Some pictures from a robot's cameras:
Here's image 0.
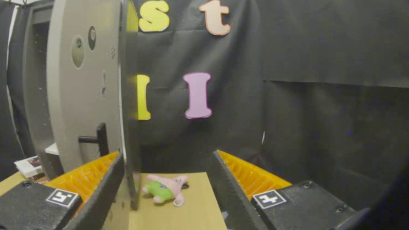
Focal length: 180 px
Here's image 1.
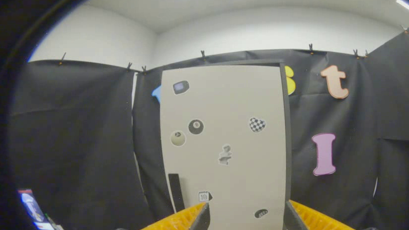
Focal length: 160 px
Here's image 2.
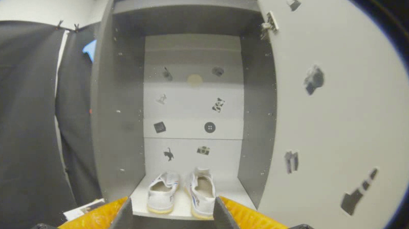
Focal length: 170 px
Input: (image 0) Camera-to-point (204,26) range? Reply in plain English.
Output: About 103.2 centimeters.
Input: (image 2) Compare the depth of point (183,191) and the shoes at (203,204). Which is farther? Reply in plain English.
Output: I'd go with point (183,191).
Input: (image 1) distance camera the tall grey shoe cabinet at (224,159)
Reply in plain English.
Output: I'd say 42.7 centimeters.
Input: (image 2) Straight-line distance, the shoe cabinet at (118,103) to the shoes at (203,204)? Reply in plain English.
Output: I'd say 34.3 centimeters.
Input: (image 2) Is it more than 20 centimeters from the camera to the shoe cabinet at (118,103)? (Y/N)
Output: Y.
